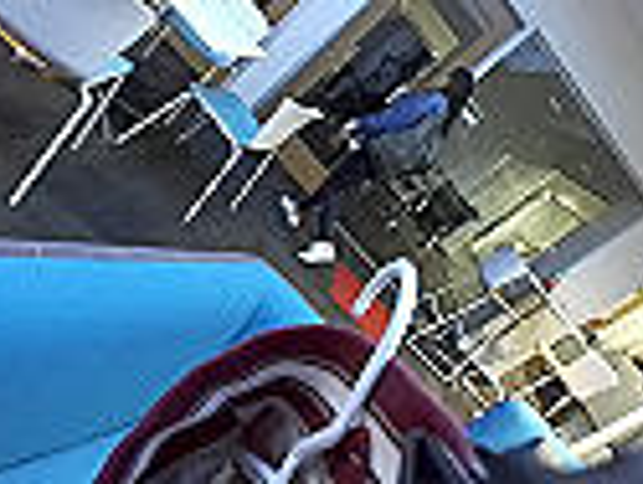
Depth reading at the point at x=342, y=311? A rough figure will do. 9 feet
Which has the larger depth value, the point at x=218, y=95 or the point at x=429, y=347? The point at x=429, y=347
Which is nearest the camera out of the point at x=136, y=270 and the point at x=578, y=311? The point at x=136, y=270
